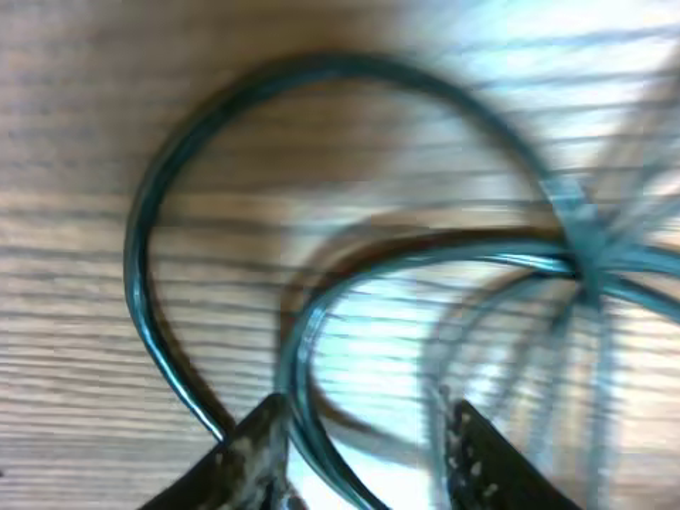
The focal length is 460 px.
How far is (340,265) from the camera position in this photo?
108 millimetres

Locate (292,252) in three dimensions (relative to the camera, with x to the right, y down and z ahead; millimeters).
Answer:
(-11, 0, 107)

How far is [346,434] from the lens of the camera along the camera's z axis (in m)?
0.132

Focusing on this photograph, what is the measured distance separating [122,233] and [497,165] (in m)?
0.084

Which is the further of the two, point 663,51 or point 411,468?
point 411,468

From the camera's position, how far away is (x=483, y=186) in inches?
3.86

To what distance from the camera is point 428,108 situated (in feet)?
0.300

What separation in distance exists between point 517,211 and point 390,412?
0.215 feet

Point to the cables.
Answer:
[308,424]

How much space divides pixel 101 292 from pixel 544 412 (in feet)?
0.397

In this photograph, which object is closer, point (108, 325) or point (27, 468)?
point (108, 325)

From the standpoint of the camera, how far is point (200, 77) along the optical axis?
0.091 metres

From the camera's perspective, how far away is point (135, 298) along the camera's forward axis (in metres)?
0.113

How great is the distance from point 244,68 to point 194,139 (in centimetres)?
1.8

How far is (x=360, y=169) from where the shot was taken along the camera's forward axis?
98 mm

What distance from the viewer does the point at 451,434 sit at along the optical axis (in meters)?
0.088

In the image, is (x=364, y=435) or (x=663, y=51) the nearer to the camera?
(x=663, y=51)

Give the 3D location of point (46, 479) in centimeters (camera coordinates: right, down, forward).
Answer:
(-8.8, 6.7, 14.3)
